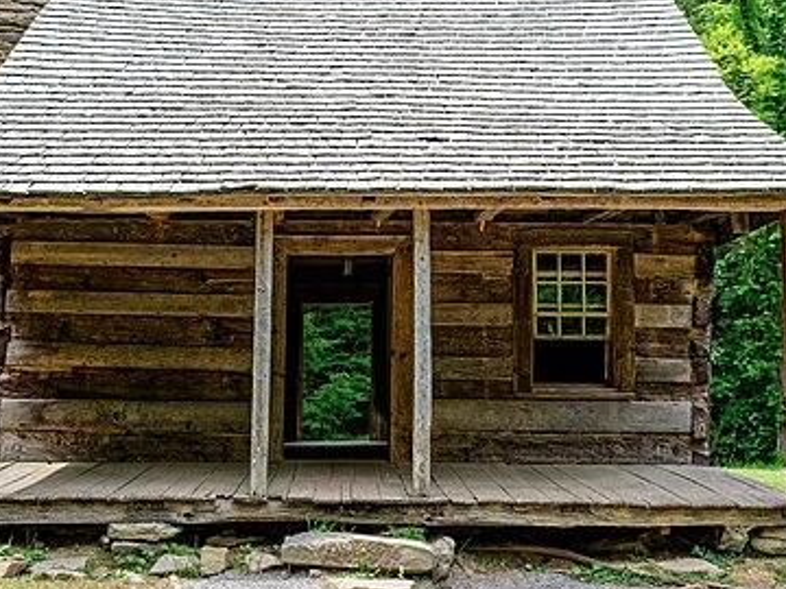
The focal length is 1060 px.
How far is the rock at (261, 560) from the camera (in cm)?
811.7
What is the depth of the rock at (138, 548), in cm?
833.6
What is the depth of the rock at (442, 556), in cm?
798.4
